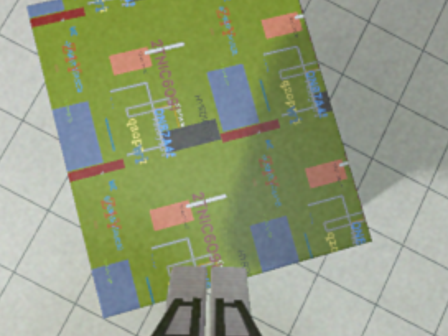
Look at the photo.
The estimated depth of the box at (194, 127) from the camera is 18.8 cm.
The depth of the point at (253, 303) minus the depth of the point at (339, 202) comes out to 7.1 cm.
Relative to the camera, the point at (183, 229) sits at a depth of 18.2 cm.
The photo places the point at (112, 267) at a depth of 17.8 cm.
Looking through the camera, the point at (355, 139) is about 27.8 cm away.
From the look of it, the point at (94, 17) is 18.9 cm from the camera.
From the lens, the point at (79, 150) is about 18.2 cm away.
